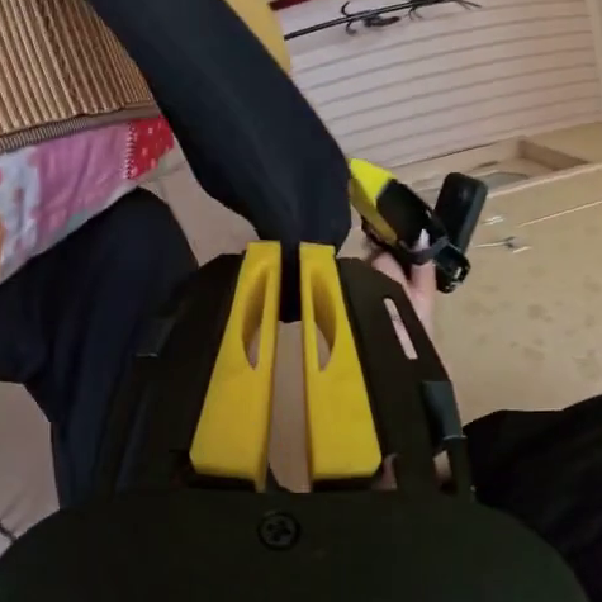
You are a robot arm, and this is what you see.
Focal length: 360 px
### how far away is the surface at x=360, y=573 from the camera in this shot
4.6 cm

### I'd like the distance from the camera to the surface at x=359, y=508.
5.4 cm

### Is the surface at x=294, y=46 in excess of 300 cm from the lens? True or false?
False

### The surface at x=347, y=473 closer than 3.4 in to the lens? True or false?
True

